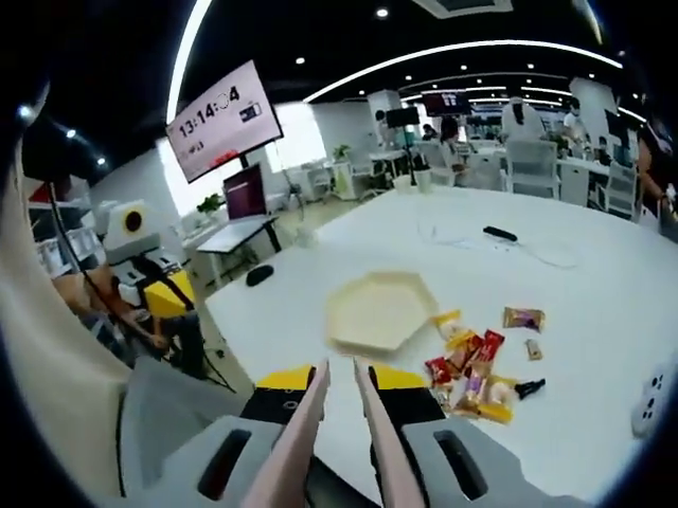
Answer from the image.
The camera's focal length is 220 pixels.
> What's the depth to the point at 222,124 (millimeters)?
Roughly 665 mm.
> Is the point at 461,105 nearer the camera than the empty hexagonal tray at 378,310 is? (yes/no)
No
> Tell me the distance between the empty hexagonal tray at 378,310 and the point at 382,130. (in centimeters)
Straight line: 461.8 cm.
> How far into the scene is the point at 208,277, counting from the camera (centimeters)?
About 284.7 cm.
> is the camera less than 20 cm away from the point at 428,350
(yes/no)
No
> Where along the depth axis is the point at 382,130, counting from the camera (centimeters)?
About 400.4 cm.
